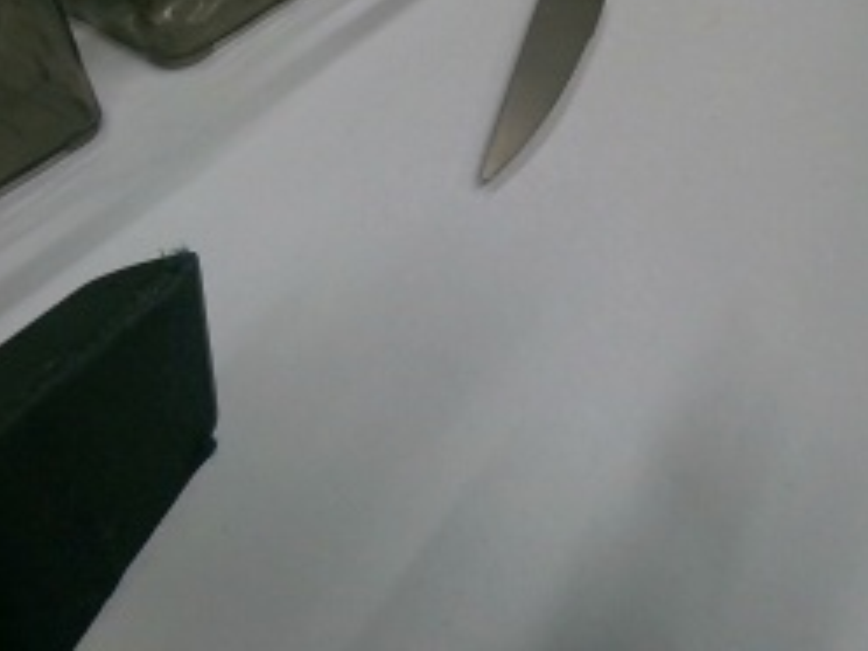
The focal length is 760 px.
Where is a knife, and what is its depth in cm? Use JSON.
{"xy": [568, 5], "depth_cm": 25.5}
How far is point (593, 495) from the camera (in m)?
0.149
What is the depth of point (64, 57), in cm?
18.2
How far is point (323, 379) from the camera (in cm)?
16.0
